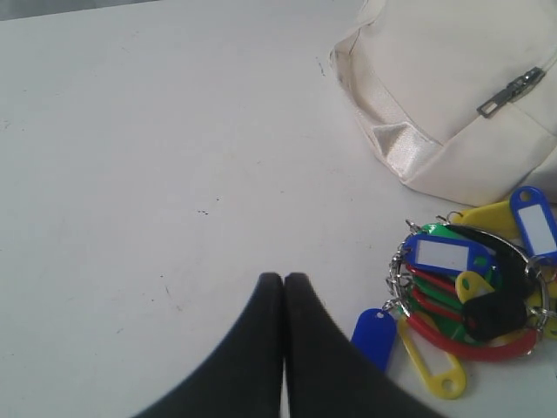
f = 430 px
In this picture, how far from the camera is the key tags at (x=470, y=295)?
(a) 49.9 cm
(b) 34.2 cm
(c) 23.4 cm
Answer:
(c) 23.4 cm
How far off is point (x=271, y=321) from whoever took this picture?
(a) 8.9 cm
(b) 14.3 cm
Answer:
(a) 8.9 cm
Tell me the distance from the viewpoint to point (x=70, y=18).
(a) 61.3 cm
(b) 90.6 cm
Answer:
(a) 61.3 cm
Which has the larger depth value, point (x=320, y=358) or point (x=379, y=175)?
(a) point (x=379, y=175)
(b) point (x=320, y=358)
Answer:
(a) point (x=379, y=175)
